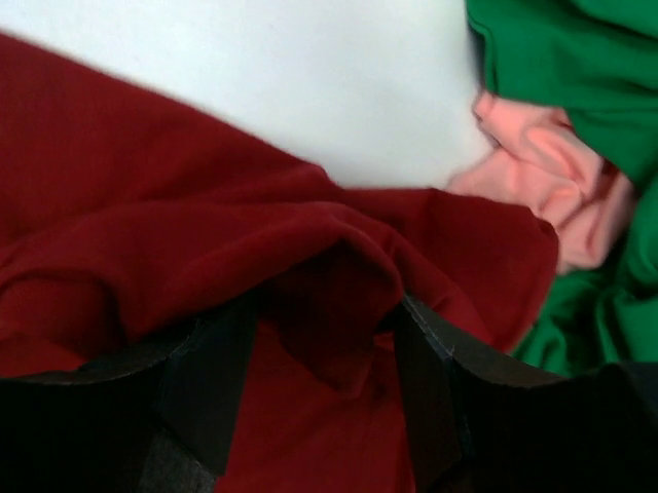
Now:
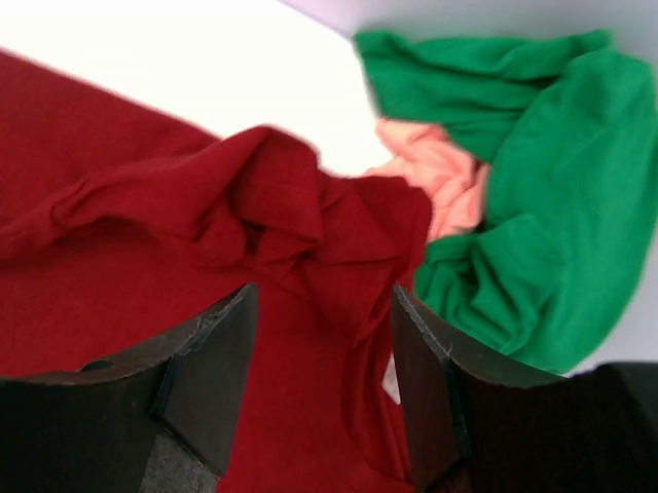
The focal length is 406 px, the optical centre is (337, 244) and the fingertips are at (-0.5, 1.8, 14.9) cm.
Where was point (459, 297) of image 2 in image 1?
[564, 360]
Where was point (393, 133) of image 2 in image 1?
[501, 120]
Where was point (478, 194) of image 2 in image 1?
[608, 220]
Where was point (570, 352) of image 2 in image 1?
out of view
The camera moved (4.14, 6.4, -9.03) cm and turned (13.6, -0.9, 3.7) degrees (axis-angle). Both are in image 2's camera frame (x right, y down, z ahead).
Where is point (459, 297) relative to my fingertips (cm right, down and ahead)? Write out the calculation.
In image 1: (564, 360)
Lens distortion: small
With the camera's turn undone = (564, 360) rotated by (-13.6, 0.9, -3.7) degrees = (607, 458)
Shift in y = 458 - 297 = 161 px
Pixels from centre = 458 - 244 = 214 px
Depth = (focal length · move down - pixels from centre · move ahead) / shift = (406 · 6.4 - 214 · (-9.03)) / 161 = (2598.4 - (-1932.42)) / 161 = 4530.82 / 161 = 28.1 cm
Right of the camera = (x - centre x) · depth / focal length = (459 - 337) · 28.1 / 406 = 8.4 cm
Down from the camera = (y - centre y) · depth / focal length = (297 - 244) · 28.1 / 406 = 3.7 cm
From the fingertips = (right, down, depth) - fingertips = (8.4, 3.7, 28.1) - (-0.5, 1.8, 14.9) = (8.9, 1.9, 13.2) cm
Would the fingertips close on that exact spot? no
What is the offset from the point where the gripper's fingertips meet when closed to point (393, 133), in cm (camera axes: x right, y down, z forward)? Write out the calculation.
In image 1: (501, 120)
Lens distortion: small
With the camera's turn undone = (501, 120) rotated by (-13.6, 0.9, -3.7) degrees = (496, 210)
Shift in x = 496 - 393 = 103 px
Pixels from centre = 496 - 337 = 159 px
Depth = (focal length · move right - pixels from centre · move ahead) / shift = (406 · 4.14 - 159 · (-9.03)) / 103 = (1680.84 - (-1435.77)) / 103 = 3116.61 / 103 = 30.3 cm
Right of the camera = (x - centre x) · depth / focal length = (393 - 337) · 30.3 / 406 = 4.2 cm
Down from the camera = (y - centre y) · depth / focal length = (133 - 244) · 30.3 / 406 = -8.3 cm
From the fingertips = (right, down, depth) - fingertips = (4.2, -8.3, 30.3) - (-0.5, 1.8, 14.9) = (4.7, -10.1, 15.4) cm
Would the fingertips close on that exact spot? no
